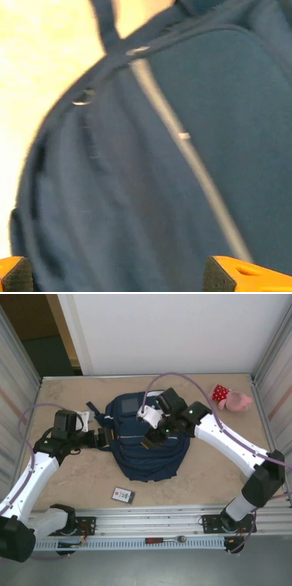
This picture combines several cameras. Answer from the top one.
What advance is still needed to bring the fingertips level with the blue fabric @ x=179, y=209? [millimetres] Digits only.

92

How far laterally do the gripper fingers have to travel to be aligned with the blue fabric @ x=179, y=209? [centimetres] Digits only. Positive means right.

+3.9

